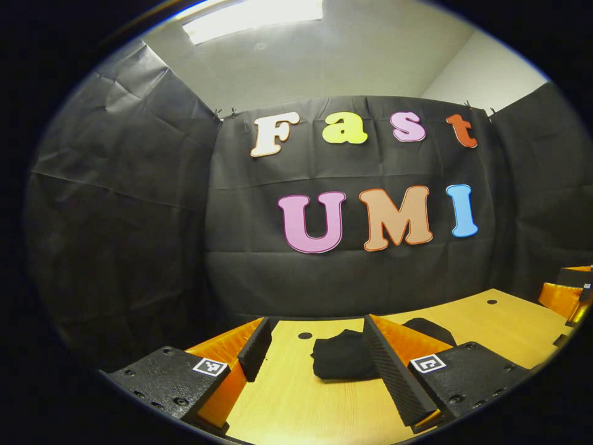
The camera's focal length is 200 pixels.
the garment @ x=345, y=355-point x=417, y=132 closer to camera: The garment @ x=345, y=355.
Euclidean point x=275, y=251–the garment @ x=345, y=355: 23 in.
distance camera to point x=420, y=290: 27 in.
